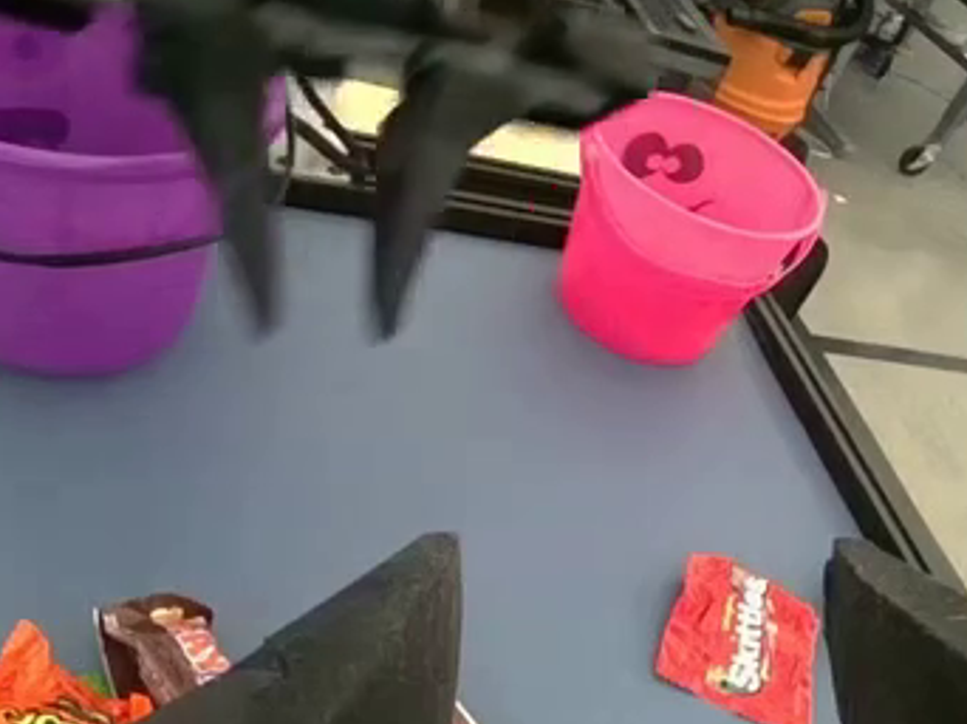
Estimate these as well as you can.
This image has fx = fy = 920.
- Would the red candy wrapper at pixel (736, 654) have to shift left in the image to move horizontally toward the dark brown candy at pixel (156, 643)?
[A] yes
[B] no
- A
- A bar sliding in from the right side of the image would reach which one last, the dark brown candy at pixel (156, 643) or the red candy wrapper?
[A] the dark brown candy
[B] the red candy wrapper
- A
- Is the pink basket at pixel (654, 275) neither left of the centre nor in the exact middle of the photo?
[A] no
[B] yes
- B
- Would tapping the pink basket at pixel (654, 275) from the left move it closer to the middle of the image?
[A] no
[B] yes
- A
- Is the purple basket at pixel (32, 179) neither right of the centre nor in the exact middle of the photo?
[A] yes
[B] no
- A
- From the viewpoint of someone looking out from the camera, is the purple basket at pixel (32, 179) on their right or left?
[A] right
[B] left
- B
